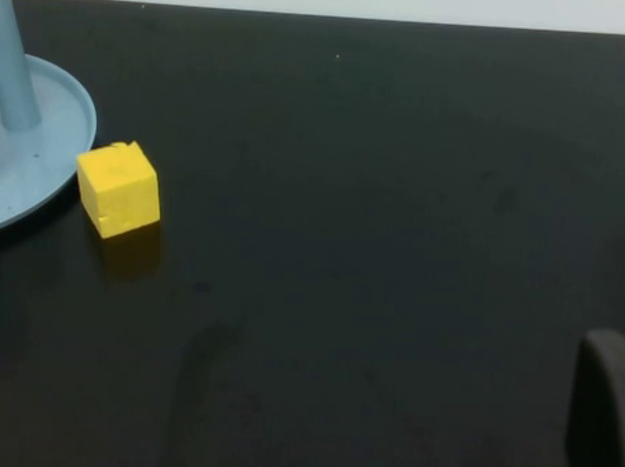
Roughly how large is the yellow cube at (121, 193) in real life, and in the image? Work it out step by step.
Real span ≈ 4.8 cm
Opposite edges: (106, 147), (133, 229)
Apparent span = √((133 - 106)² + (229 - 147)²) = 86 px
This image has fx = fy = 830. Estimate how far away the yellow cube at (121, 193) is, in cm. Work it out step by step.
Distance = focal length · real span / apparent span = 830 · 4.8 / 86 = 46.3 cm
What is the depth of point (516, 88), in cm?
57.8
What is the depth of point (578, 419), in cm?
11.0
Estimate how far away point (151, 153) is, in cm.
50.0
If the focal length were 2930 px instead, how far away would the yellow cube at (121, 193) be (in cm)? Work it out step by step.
Distance = focal length · real span / apparent span = 2930 · 4.8 / 86 = 163.5 cm
